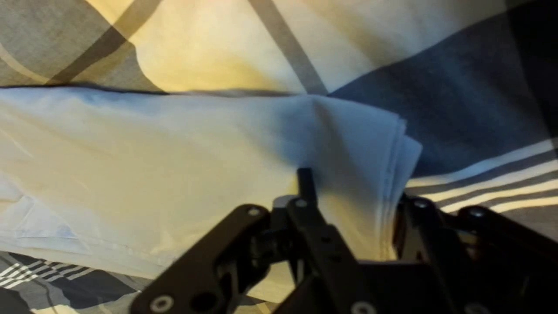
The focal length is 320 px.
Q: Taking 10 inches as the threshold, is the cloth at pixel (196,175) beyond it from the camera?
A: No.
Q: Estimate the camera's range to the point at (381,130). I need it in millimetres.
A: Looks like 143 millimetres.
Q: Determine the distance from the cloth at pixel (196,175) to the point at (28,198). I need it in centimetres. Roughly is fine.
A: Around 22 centimetres, point to point.
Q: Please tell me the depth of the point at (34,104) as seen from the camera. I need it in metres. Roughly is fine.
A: Looks like 0.21 metres.
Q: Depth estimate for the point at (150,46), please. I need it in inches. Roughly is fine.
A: Estimated at 6 inches.
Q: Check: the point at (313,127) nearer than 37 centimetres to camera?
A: Yes.
